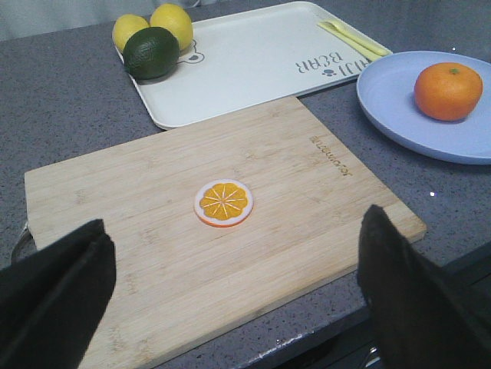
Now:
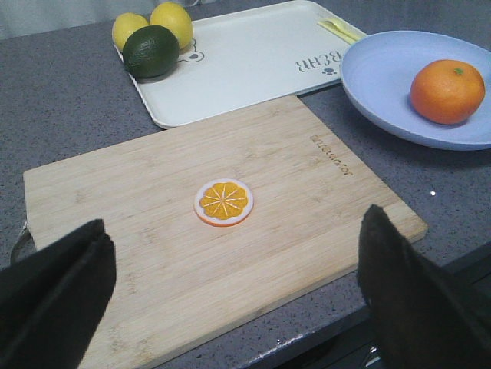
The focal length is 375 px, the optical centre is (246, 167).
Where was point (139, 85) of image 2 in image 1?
[139, 86]
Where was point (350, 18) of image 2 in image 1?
[350, 20]
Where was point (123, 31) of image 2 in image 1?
[123, 33]
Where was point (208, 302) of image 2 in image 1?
[208, 302]
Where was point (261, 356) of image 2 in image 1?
[260, 356]
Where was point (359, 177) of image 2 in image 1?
[358, 178]
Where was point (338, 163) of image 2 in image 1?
[338, 164]
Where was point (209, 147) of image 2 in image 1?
[209, 148]
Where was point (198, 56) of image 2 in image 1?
[198, 57]
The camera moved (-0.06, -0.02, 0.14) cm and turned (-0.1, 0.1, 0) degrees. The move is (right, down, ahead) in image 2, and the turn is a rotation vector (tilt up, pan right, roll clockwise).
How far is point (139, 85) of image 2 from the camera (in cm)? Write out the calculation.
In image 1: (139, 86)
Lens distortion: small
With the camera's turn undone = (139, 86) rotated by (0.1, -0.1, 0) degrees = (138, 85)
Shift in x = 138 - 139 = -1 px, too small to triangulate
Depth by eye ≈ 53.3 cm
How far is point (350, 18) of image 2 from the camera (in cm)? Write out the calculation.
In image 1: (350, 20)
Lens distortion: small
With the camera's turn undone = (350, 20) rotated by (0.1, -0.1, 0) degrees = (349, 19)
Shift in x = 349 - 350 = -1 px, too small to triangulate
Depth by eye ≈ 68.5 cm
